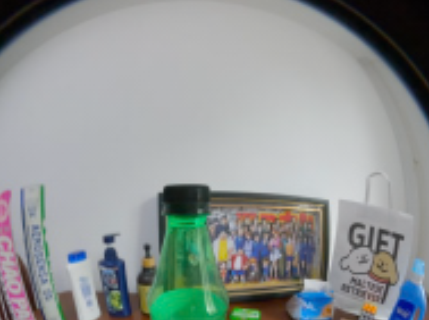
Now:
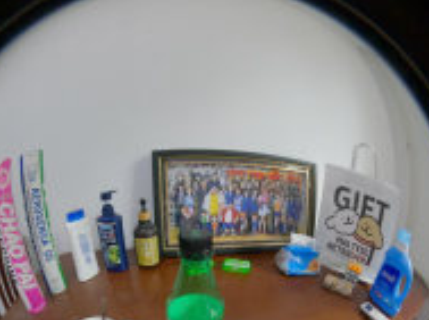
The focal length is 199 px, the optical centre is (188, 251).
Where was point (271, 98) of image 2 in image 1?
[280, 132]
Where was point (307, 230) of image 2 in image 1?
[321, 273]
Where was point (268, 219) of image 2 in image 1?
[280, 263]
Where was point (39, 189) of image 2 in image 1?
[39, 226]
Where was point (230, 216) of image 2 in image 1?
[239, 262]
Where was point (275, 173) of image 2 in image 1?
[287, 214]
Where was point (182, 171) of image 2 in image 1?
hidden
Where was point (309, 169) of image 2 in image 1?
[323, 207]
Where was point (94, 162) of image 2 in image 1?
[100, 201]
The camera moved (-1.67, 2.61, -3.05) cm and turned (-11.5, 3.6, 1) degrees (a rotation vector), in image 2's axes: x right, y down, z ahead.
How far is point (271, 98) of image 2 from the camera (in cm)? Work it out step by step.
Match in image 1: (280, 132)
Lens distortion: too large to triangulate
Estimated depth ≈ 53.7 cm
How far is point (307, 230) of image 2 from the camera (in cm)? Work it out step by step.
Match in image 1: (321, 273)
Lens distortion: too large to triangulate
Estimated depth ≈ 69.2 cm
